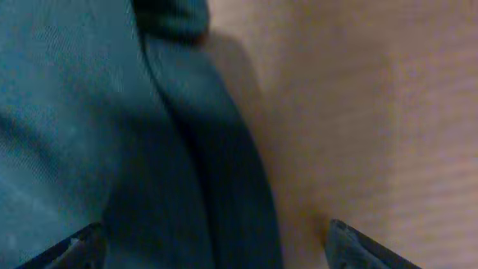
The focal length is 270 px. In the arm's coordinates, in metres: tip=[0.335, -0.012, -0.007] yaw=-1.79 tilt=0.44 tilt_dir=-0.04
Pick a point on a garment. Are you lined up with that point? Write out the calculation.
Garment: pixel (102, 136)
Spot straight below the gripper: (212, 244)
Gap right in the picture ≈ -0.037 m
Gap up in the picture ≈ 0.038 m
Picture right, in the arm's axes = (cos(yaw), sin(yaw)) = (cos(-1.79), sin(-1.79)) = (-0.217, -0.976)
Picture up, in the arm's axes = (-sin(yaw), cos(yaw)) = (0.976, -0.217)
Move = gap right * picture right + gap up * picture up = -0.037 * (-0.217, -0.976) + 0.038 * (0.976, -0.217) = (0.045, 0.028) m
New position = tip + move = (0.335, -0.012) + (0.045, 0.028) = (0.380, 0.016) m
Distance to move = sqrt(0.045^2 + 0.028^2) = 0.053 m
Lined up (within 0.02 m)? 0.053 >= 0.02, so no
